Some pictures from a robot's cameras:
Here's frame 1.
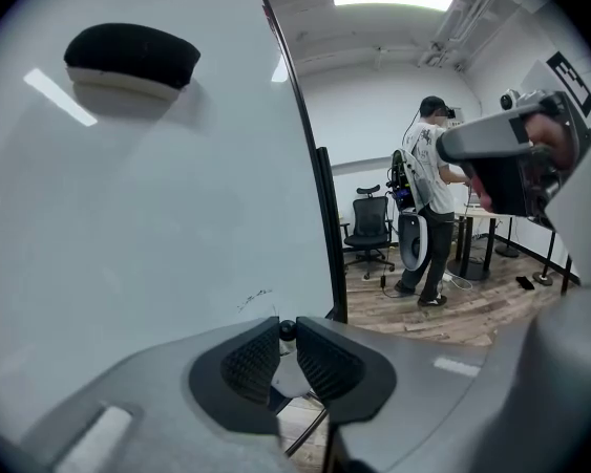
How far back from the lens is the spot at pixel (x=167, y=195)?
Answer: about 10.7 centimetres
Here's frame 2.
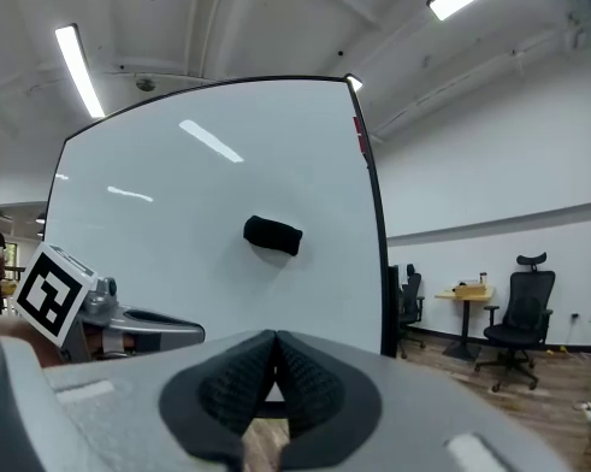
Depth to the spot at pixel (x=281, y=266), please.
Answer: about 38.3 centimetres
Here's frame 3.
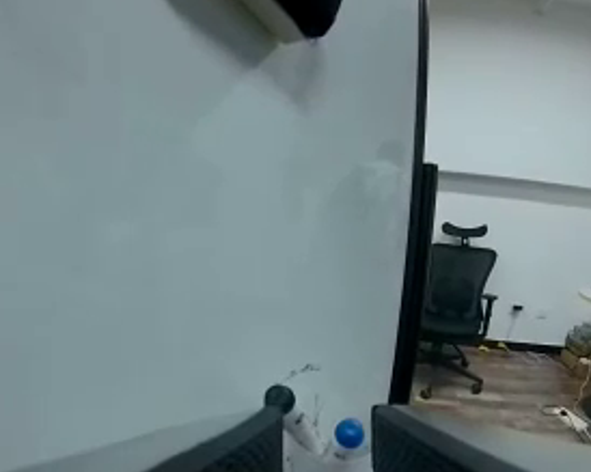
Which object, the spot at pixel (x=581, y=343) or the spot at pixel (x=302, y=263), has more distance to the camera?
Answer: the spot at pixel (x=581, y=343)
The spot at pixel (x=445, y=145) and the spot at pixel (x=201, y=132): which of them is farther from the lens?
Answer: the spot at pixel (x=445, y=145)
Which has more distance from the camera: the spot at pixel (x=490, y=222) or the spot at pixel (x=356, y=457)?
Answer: the spot at pixel (x=490, y=222)
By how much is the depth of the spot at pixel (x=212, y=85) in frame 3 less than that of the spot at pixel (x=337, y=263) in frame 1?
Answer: 15.2 centimetres
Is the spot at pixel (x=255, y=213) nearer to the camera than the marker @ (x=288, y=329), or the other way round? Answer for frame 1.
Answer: the marker @ (x=288, y=329)
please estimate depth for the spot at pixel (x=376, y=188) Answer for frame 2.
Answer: about 42.6 centimetres
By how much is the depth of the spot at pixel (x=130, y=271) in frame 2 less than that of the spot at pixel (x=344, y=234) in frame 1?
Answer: 187.5 centimetres
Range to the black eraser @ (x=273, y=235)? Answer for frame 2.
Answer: about 35.3 centimetres
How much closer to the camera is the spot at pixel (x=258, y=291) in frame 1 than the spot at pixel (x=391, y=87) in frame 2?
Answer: 168.4 centimetres
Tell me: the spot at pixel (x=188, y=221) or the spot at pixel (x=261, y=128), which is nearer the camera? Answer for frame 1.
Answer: the spot at pixel (x=188, y=221)
